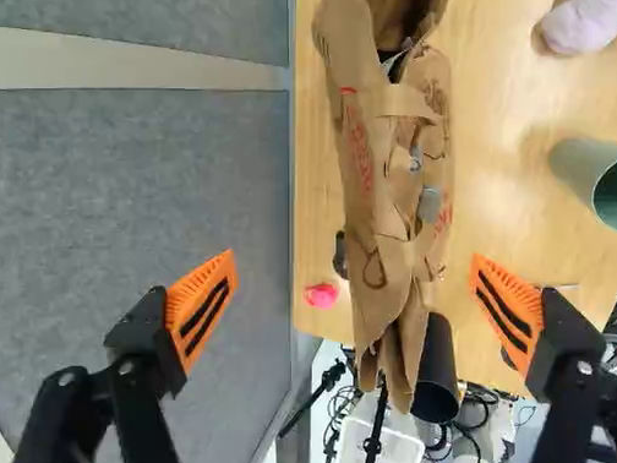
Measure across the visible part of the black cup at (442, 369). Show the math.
Real size ~ 16.4 cm
Edges: (433, 421), (450, 326)
Size in the image = sqrt((450 - 433)**2 + (421 - 326)**2) = 97 px
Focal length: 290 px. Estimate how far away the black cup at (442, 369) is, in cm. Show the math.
Depth = focal length * real size / size in the image = 290 * 16.4 / 97 = 49.0 cm
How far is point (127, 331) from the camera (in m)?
0.107
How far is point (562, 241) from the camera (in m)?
0.487
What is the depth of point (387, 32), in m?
0.284
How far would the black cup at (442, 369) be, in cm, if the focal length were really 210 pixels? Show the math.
Depth = focal length * real size / size in the image = 210 * 16.4 / 97 = 35.5 cm
